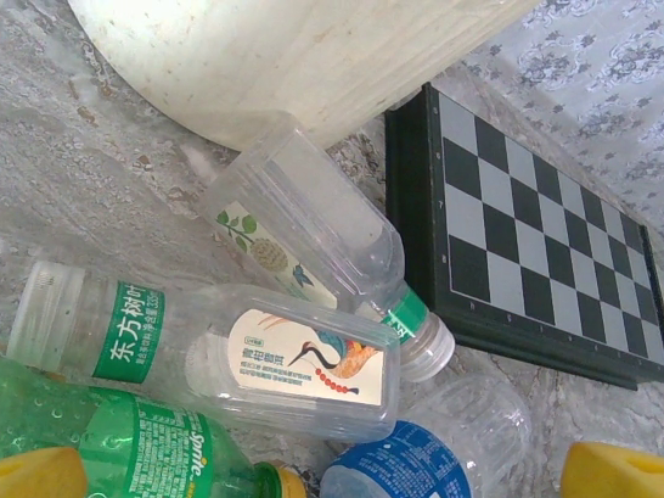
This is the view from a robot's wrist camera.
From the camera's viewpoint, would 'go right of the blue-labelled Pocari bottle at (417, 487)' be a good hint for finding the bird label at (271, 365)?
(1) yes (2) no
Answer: 2
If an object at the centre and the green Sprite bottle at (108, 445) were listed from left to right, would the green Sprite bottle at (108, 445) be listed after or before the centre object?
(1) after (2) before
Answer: 2
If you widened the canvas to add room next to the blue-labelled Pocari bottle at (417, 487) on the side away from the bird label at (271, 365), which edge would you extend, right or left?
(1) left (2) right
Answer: 2
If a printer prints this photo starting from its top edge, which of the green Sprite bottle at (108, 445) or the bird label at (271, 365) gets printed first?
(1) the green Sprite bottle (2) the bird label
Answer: 2
